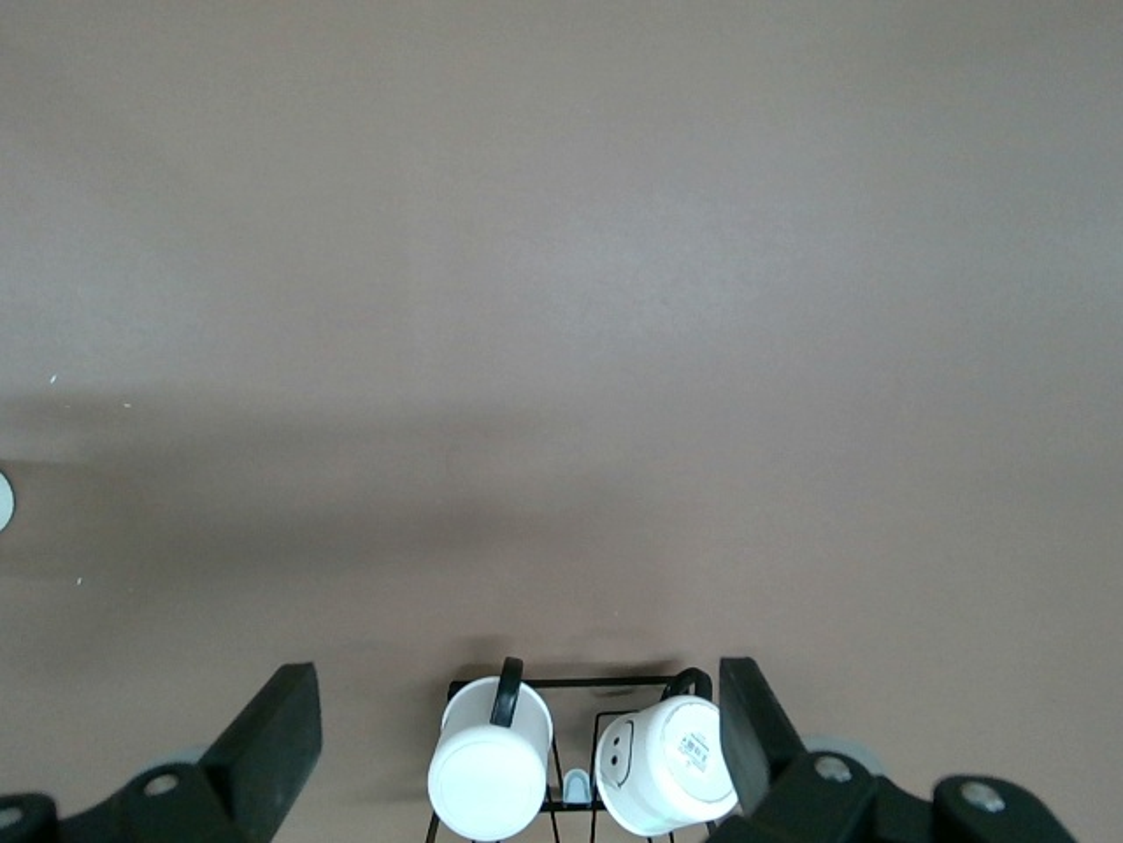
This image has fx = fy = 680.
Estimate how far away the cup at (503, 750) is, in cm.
50.5
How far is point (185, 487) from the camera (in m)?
0.605
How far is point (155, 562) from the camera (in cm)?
61.3
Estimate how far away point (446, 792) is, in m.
0.486
